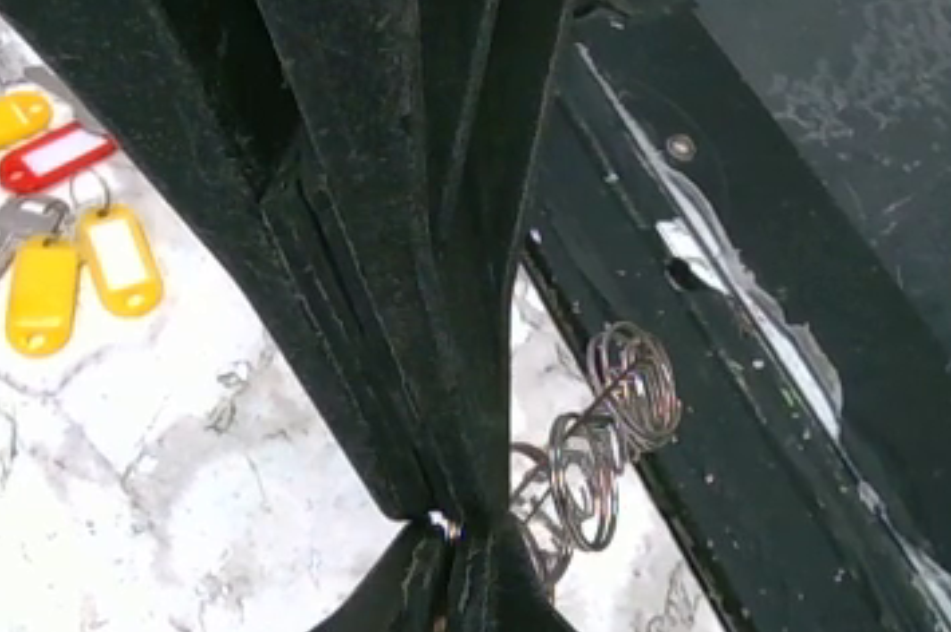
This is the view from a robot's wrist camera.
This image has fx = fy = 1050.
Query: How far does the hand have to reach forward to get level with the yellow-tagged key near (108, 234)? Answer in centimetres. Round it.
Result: ~22 centimetres
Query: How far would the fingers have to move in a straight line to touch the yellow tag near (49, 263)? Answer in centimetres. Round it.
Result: ~29 centimetres
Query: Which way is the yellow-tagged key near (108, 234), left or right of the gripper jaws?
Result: Left
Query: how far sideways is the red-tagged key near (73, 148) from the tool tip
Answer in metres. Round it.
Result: 0.16 metres left
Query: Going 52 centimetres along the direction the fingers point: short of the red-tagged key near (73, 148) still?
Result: No
